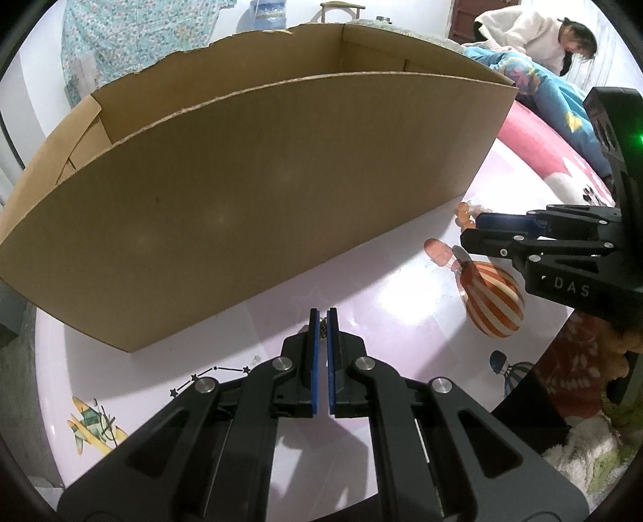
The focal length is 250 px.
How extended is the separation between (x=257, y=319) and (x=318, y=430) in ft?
0.229

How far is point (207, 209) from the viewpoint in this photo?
0.234ft

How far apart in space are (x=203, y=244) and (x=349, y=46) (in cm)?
28.7

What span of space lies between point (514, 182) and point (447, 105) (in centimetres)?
18.3

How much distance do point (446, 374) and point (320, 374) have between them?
7.2 centimetres

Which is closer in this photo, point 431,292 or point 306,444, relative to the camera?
point 306,444

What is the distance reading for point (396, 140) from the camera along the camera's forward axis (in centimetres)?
9.0

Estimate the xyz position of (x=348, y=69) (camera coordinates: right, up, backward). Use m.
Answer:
(0.031, 0.228, -0.240)

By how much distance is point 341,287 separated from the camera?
5.71 inches

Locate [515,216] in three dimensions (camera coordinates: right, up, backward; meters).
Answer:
(0.136, 0.028, -0.135)

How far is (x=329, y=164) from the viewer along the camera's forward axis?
3.31 inches

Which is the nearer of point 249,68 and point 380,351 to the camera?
point 380,351

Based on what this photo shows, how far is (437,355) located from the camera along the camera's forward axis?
0.123m

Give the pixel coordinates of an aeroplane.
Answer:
(94, 423)

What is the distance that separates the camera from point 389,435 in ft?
0.157

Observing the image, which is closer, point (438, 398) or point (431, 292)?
point (438, 398)

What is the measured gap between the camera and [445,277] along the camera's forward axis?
150 mm

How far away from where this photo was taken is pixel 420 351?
4.91 inches
